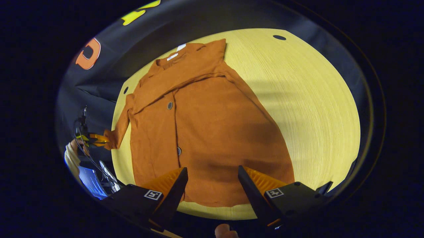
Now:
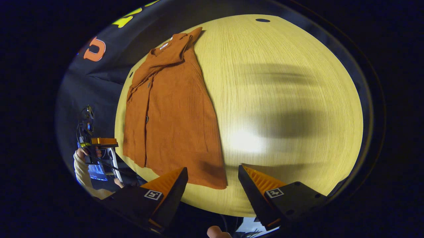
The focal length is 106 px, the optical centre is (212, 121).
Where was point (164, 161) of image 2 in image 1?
[225, 197]
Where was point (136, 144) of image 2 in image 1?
hidden
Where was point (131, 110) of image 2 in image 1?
[139, 136]
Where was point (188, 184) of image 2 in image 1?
hidden
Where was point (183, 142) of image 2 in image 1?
hidden
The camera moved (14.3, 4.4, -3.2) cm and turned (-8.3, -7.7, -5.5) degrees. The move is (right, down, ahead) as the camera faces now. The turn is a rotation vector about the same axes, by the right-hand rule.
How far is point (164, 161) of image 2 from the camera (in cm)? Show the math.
In image 1: (225, 197)
Lens distortion: too large to triangulate
Depth by eye ≈ 20.9 cm
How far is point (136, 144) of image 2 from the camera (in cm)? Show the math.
In image 1: hidden, so can't triangulate
Depth by eye ≈ 28.8 cm
